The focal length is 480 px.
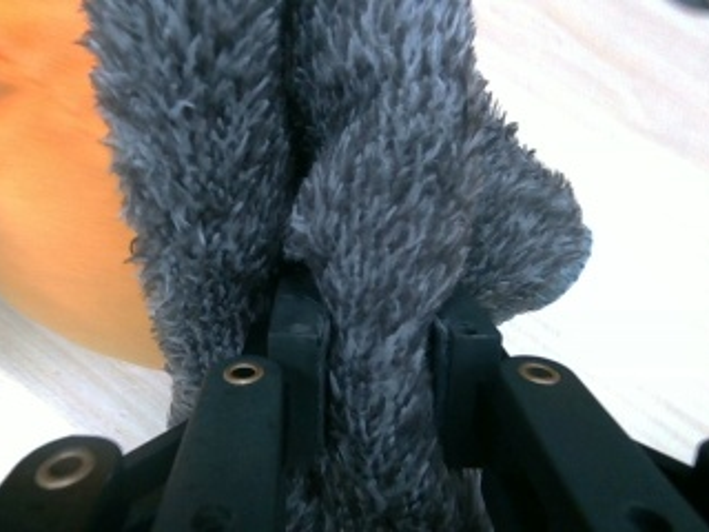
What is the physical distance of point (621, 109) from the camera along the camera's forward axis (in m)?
0.224

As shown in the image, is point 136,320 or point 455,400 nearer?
point 455,400

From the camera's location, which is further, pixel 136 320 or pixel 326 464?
pixel 136 320

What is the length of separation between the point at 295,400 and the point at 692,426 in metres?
0.175

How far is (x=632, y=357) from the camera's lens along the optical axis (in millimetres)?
187

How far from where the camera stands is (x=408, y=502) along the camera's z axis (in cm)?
7.5

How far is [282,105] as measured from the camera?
7.6 centimetres

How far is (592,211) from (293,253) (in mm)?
166

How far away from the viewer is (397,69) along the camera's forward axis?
7.1cm

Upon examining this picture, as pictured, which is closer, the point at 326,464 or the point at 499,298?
the point at 326,464

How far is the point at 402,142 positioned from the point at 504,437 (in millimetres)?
45

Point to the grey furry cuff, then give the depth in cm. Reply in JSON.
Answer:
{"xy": [375, 200], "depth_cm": 7.3}

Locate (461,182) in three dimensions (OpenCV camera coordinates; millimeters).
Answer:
(16, -13, 75)

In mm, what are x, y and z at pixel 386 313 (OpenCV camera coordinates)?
(5, 7, 75)

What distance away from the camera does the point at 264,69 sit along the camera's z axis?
0.071 meters

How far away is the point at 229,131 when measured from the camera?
72mm

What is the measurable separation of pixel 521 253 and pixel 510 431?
1.58 inches

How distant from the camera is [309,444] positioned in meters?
0.074
